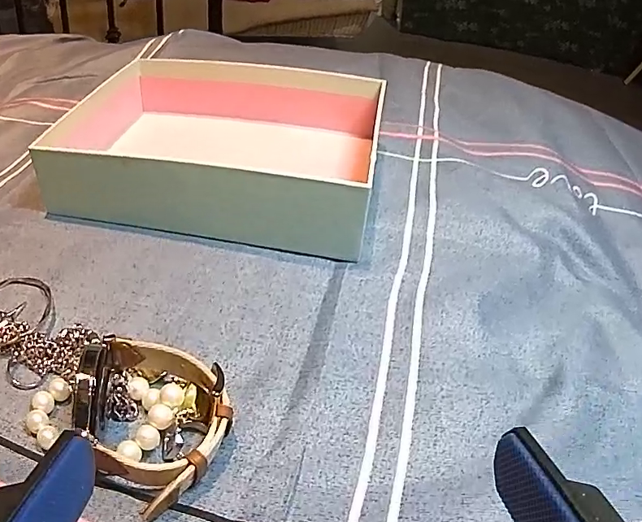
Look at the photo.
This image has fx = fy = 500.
- How far off is the point at <96, 134> from whoever took this picture?
a) 19.7 inches
b) 13.0 inches
c) 8.7 inches
- b)
- How far off is the point at <439, 519> from whoever took this picture?
a) 4.4 inches
b) 6.3 inches
- b)
- How far off is the point at <307, 495> from whoever took this picture?
a) 6.6 inches
b) 3.9 inches
- a)
- How far off is the point at <533, 50> from whoever took this picture?
a) 94.4 inches
b) 159.5 inches
- a)
- How far off is the point at <479, 445> from whoever took this picture?
a) 56.6 inches
b) 14.7 inches
c) 28.9 inches
d) 7.5 inches
- d)
- How far off is the point at <638, 406> from whoever took this picture?
a) 8.0 inches
b) 12.3 inches
c) 18.9 inches
- a)
- I'm wondering how far the point at <439, 519> is from the point at <307, 495>.
a) 1.2 inches
b) 1.9 inches
- b)
